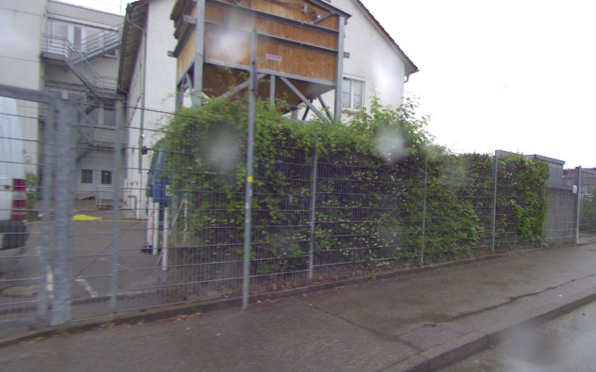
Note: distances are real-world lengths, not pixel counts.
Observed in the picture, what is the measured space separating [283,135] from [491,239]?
571cm

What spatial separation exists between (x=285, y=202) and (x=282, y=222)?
1.98 feet

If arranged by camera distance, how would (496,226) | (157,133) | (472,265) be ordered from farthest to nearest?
(496,226)
(472,265)
(157,133)

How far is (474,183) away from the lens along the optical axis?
27.3 ft

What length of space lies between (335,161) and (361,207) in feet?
5.16

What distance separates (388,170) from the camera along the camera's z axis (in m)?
6.77

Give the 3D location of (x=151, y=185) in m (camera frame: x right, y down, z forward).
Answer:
(-1.52, -0.01, 4.44)

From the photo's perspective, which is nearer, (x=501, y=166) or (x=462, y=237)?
(x=462, y=237)

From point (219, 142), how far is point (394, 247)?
136 inches

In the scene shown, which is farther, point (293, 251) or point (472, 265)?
point (472, 265)

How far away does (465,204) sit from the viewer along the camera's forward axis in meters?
8.02

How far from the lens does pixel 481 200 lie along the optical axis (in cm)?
850

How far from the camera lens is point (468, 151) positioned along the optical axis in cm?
895

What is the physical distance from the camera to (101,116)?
31776 mm

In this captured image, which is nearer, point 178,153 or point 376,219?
point 178,153

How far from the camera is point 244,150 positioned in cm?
501

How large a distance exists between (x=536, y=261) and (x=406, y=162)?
3830 mm

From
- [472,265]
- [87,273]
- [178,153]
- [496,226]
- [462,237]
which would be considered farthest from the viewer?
[496,226]

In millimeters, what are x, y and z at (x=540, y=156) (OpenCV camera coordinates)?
(5964, -704, 9918)

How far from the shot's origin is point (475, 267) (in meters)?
7.52

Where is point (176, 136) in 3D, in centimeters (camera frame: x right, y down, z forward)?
(-147, -57, 515)

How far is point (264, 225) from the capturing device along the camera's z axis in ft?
17.3

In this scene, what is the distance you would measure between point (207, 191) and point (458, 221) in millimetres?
5082
